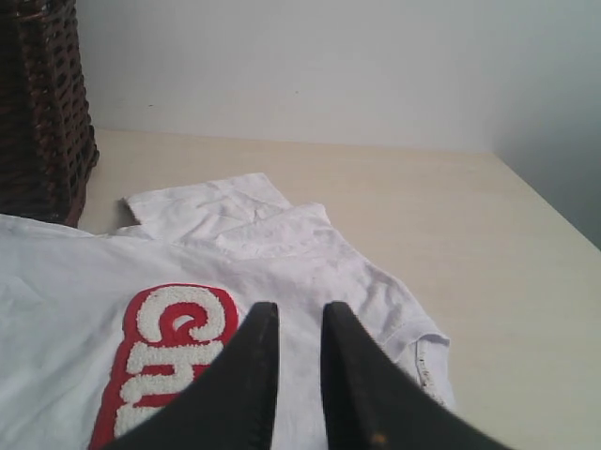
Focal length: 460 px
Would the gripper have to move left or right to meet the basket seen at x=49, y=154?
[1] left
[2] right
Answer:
[1]
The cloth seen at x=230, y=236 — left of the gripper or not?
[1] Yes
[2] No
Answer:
[1]
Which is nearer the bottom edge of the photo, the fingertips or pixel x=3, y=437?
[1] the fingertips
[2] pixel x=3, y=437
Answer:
[2]
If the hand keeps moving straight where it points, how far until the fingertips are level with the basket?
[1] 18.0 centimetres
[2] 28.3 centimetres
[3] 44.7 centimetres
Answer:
[2]
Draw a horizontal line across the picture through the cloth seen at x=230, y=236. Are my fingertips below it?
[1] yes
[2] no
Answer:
[1]
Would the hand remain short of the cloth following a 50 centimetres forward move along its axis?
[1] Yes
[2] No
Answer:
[2]
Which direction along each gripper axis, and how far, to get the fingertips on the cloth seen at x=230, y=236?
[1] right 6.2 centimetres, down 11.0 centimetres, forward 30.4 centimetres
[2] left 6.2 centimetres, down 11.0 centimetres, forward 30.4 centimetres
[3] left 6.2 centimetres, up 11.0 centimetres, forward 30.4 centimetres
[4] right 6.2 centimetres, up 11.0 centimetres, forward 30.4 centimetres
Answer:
[2]
